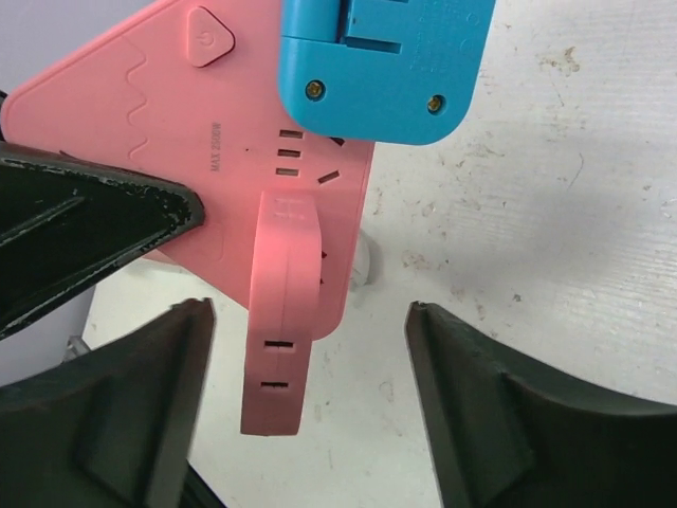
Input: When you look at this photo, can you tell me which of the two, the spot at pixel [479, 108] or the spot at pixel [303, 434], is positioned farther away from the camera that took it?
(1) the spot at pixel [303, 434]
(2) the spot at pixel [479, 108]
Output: 1
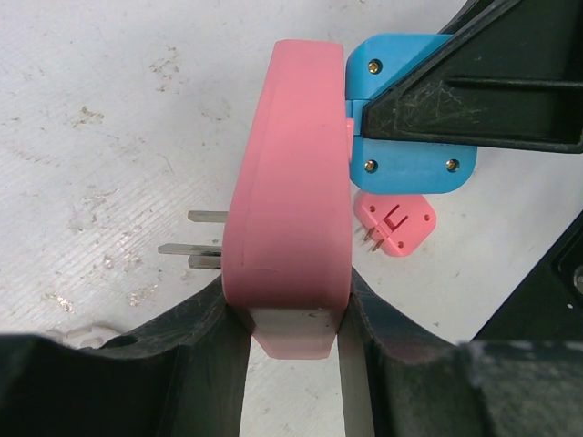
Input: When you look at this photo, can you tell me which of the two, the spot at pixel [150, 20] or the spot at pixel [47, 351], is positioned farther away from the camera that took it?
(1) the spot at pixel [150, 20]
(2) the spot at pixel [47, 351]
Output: 1
